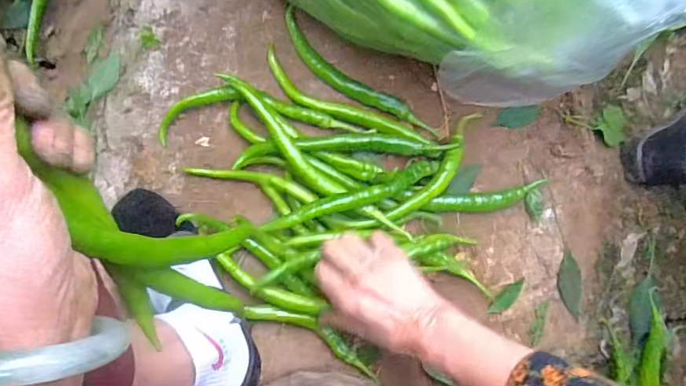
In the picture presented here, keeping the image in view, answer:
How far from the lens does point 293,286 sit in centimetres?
54.0

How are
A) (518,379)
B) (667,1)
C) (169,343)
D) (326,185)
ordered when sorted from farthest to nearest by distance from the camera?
(326,185) → (169,343) → (518,379) → (667,1)

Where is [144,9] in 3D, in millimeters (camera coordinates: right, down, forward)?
(-241, -224, 572)

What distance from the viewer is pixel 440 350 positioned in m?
0.401

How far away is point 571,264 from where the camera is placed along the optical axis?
60.8 centimetres

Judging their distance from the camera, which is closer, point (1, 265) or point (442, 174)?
point (1, 265)

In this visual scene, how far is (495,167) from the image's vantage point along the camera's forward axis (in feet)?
1.964

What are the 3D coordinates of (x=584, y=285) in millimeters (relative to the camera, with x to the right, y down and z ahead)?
(315, 120, 621)

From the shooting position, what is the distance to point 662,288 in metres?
0.741

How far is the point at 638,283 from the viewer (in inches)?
27.87

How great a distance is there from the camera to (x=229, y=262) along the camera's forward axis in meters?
0.518

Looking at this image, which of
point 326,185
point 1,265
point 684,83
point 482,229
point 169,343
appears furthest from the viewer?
point 684,83

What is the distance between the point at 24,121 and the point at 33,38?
1.889 feet

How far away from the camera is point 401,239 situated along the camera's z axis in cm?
52.4

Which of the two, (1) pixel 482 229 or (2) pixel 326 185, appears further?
(1) pixel 482 229

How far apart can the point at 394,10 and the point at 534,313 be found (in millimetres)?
406

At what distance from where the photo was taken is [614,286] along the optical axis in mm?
674

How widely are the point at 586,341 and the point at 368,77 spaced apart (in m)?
0.449

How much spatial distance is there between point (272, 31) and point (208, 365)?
0.394 m

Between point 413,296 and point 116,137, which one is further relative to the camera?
point 116,137

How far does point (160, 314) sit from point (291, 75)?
321mm

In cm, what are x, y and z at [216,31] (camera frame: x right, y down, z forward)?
(-15.4, -19.8, 57.8)

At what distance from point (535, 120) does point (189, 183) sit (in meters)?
0.443
